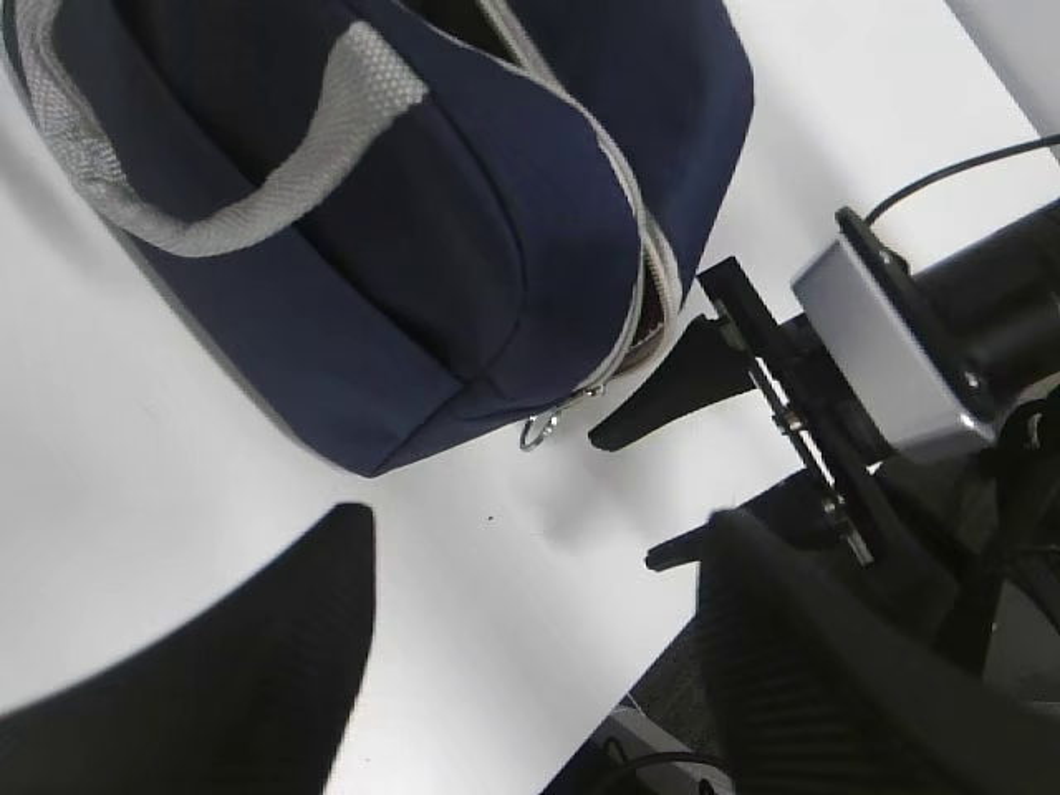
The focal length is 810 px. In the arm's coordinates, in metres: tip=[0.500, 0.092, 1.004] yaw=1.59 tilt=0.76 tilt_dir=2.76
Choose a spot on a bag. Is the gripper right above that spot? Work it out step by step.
Bag: pixel (524, 148)
Going straight down, the gripper lands at: (337, 619)
Gap right in the image ≈ 0.003 m
Gap up in the image ≈ 0.086 m
Image right, in the arm's axes = (cos(yaw), sin(yaw)) = (cos(1.59), sin(1.59)) = (-0.019, 1.000)
Image up, in the arm's axes = (-sin(yaw), cos(yaw)) = (-1.000, -0.019)
Move = gap right × image right + gap up × image up = 0.003 × (-0.019, 1.000) + 0.086 × (-1.000, -0.019) = (-0.086, 0.001) m
New position = tip + move = (0.500, 0.092) + (-0.086, 0.001) = (0.414, 0.093) m
Length of the move = √((-0.086)² + 0.001²) = 0.086 m
Lined up (within 0.02 m)? 0.086 ≥ 0.02, so no
